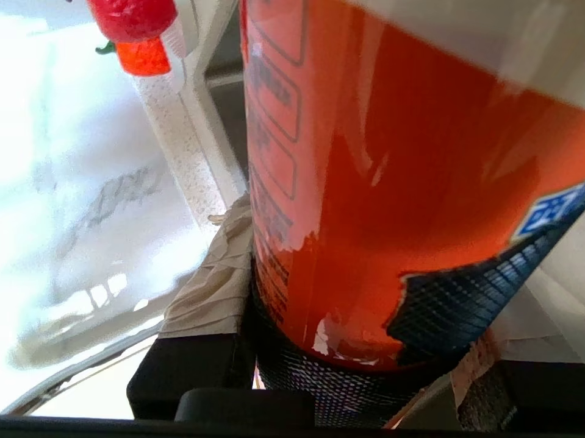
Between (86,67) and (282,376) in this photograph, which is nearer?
(282,376)

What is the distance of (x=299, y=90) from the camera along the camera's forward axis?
52 mm

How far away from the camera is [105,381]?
0.505m

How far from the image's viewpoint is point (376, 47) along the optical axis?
4.5 cm

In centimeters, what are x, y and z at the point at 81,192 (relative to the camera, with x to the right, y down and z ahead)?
(-24.7, -3.1, 47.9)

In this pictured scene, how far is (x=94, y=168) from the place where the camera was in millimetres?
481

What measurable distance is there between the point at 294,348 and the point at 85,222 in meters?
0.467

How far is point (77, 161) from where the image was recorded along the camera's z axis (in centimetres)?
47.6

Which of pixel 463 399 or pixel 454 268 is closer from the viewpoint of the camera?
pixel 454 268

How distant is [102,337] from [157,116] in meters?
0.280

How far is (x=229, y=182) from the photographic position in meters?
0.502

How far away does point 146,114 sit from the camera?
1.626 ft

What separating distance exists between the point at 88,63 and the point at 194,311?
0.484 metres

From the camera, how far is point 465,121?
46 mm

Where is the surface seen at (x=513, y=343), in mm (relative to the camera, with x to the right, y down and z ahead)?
(48, 27, 83)

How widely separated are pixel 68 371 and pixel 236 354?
441mm

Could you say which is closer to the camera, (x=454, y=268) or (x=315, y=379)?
(x=454, y=268)

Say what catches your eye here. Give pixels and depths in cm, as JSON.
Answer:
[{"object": "bottle", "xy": [406, 183], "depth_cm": 5.2}]
